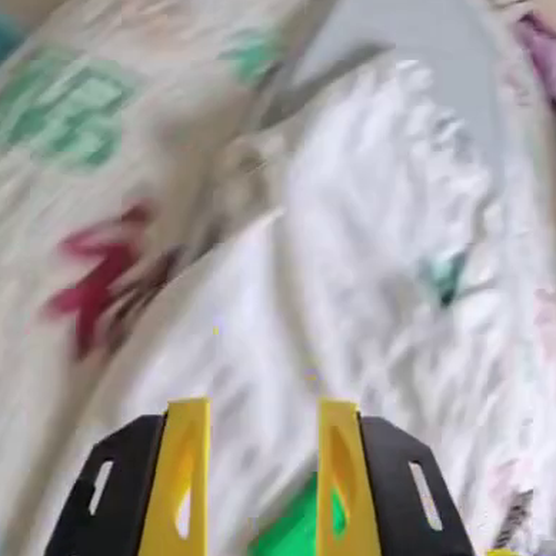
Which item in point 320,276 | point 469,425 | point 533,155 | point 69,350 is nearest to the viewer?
point 69,350

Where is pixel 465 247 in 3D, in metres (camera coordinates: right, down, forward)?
(0.244, -0.049, 0.506)

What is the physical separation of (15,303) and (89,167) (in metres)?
0.09

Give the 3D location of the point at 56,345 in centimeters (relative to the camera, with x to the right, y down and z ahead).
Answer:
(-11.7, 3.0, 19.1)

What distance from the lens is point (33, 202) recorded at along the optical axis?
0.20m

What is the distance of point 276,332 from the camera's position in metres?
0.27

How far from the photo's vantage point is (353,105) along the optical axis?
1.282 feet

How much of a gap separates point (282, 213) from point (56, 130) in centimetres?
16.1

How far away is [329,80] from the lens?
1.234ft

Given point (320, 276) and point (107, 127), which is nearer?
point (107, 127)

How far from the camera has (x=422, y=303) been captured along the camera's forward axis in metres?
0.41

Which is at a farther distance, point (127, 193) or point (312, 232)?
point (312, 232)

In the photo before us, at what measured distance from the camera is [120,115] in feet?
0.81

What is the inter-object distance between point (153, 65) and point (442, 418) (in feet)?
1.40

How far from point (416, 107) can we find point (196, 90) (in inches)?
12.33

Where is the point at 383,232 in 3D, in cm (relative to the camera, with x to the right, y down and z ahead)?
(10.0, -4.6, 38.2)

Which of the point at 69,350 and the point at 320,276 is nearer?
the point at 69,350

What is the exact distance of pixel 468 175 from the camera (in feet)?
1.86

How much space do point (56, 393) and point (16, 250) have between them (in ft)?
0.26

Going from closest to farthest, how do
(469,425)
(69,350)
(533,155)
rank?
(69,350)
(469,425)
(533,155)

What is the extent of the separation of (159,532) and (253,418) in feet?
0.60

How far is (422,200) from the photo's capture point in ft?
1.46

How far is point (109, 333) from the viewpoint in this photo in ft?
0.70
